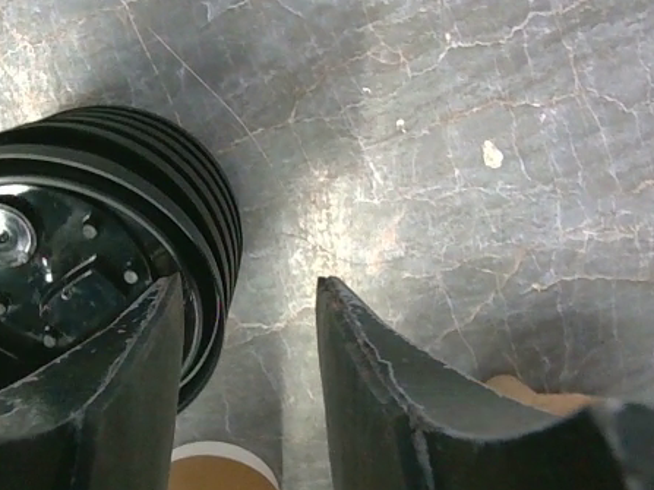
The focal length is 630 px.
Would you say the round black sip lid at (79, 205) is left or right of the gripper? Reply in plain English. Left for the round black sip lid at (79, 205).
I need the approach-axis distance from the fingertips to the round black sip lid at (79, 205). (in cm) Reply in plain English. That'd be 1.7 cm.
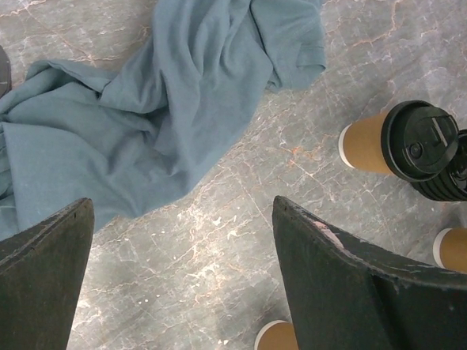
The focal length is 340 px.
Would you say the round black sip lid at (419, 133) is left or right of the gripper? Reply in plain English. Right for the round black sip lid at (419, 133).
I need the approach-axis distance from the fingertips to the cup at (400, 144). (in cm) Reply in plain English. That'd be 15.4 cm.
